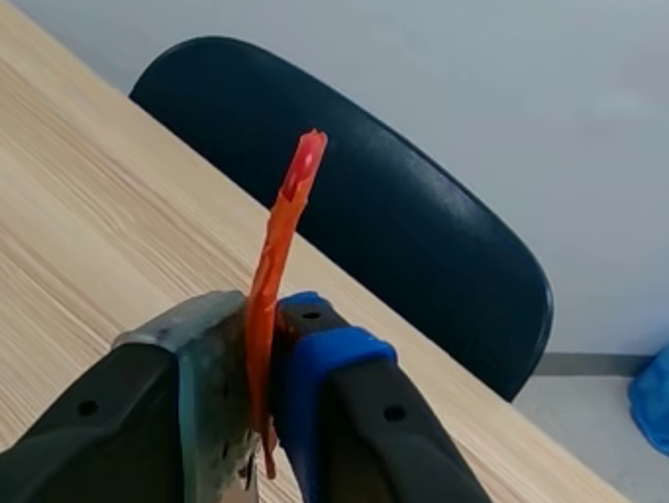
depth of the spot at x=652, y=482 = 173 centimetres.
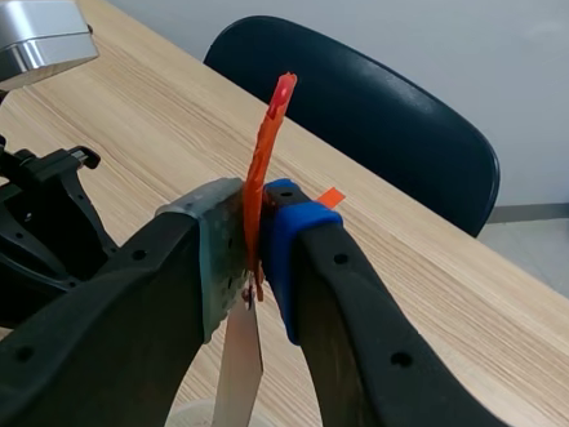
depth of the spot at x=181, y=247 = 9 centimetres.
